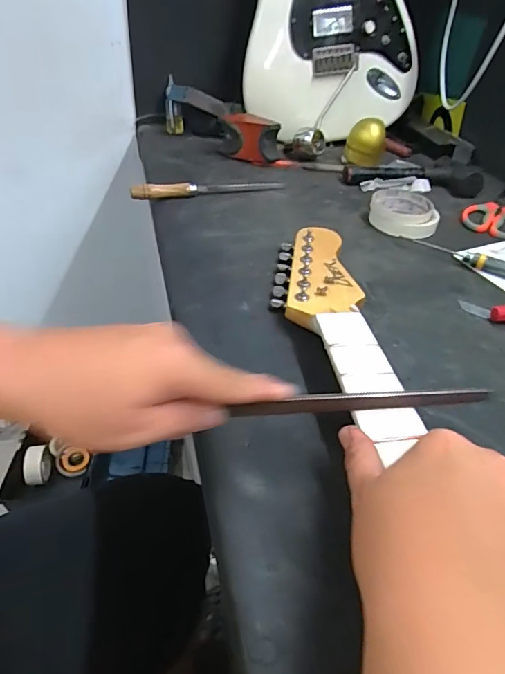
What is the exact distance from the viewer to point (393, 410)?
0.33m

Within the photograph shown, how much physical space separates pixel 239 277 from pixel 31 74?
2.635 feet

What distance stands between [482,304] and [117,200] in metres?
0.80

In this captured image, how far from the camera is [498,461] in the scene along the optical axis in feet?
0.76

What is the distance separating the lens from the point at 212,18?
0.83 m

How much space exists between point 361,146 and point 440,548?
2.352 ft

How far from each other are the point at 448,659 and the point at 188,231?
1.678ft

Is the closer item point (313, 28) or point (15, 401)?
point (15, 401)

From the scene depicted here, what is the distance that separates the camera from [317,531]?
0.29 m

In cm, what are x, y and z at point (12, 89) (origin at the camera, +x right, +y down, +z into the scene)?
(-53.1, -54.7, 100.1)

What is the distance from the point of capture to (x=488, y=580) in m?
0.19

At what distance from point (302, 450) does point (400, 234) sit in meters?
0.38

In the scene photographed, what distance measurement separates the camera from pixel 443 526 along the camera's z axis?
0.21 m

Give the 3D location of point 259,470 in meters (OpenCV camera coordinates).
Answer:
(0.005, 0.095, 0.323)

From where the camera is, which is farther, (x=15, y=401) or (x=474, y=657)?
(x=15, y=401)

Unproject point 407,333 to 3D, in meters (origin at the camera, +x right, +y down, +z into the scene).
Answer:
(0.154, -0.003, 0.449)

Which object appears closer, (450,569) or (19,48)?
(450,569)

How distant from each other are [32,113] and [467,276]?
102.3cm

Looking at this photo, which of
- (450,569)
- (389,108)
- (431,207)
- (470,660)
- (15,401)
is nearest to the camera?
(470,660)

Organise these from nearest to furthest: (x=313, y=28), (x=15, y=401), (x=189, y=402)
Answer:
(x=15, y=401) < (x=189, y=402) < (x=313, y=28)

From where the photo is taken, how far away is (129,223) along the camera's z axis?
1.06 metres

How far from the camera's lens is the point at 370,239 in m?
0.61

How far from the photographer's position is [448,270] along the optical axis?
556 millimetres
